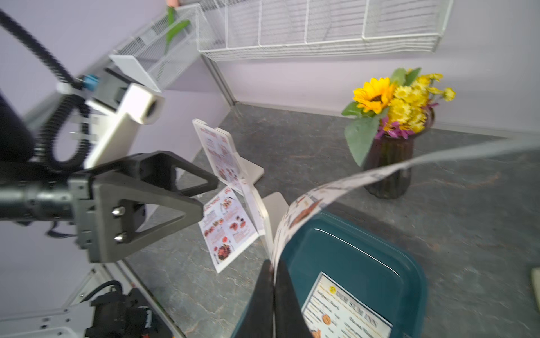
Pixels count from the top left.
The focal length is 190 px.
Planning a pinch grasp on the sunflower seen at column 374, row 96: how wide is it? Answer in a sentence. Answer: From the image, the width of the sunflower seen at column 374, row 96 is estimated at 6.3 centimetres.
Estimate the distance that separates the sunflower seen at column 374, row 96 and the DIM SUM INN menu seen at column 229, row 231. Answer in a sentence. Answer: As the crow flies, the sunflower seen at column 374, row 96 to the DIM SUM INN menu seen at column 229, row 231 is 47.2 centimetres.
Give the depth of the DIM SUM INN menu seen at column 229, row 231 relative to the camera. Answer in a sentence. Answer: The DIM SUM INN menu seen at column 229, row 231 sits 54.7 centimetres from the camera.
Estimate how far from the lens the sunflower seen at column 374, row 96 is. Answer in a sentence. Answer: The estimated depth of the sunflower seen at column 374, row 96 from the camera is 33.9 centimetres.
